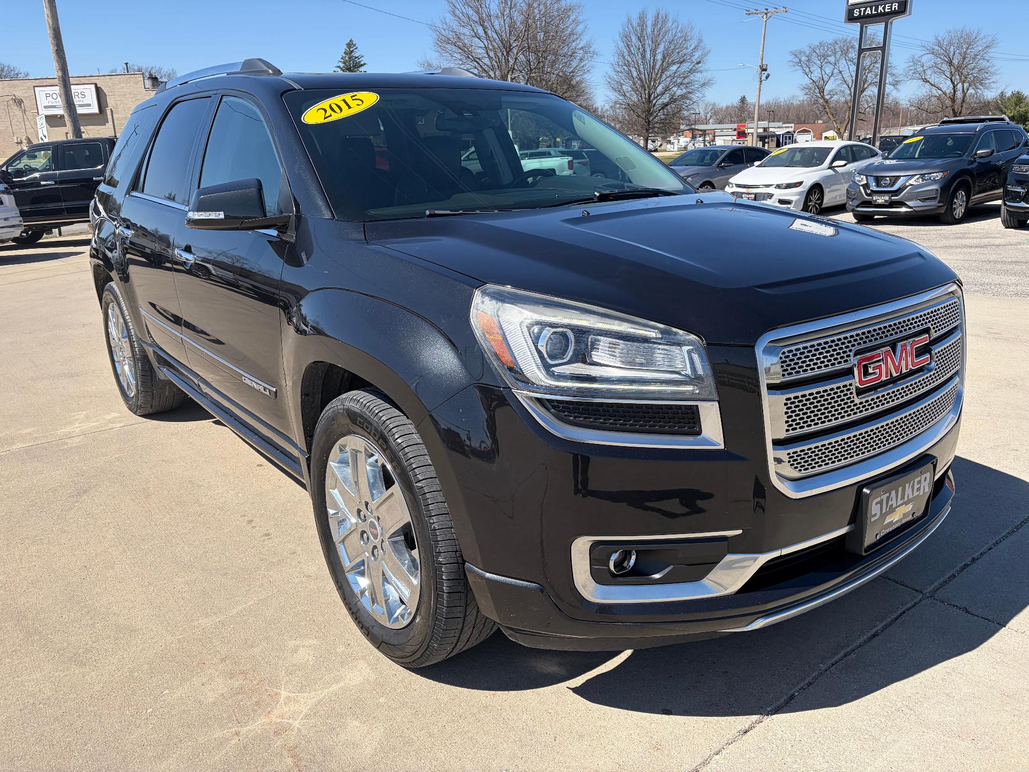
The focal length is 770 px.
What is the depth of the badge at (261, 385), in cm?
256.3
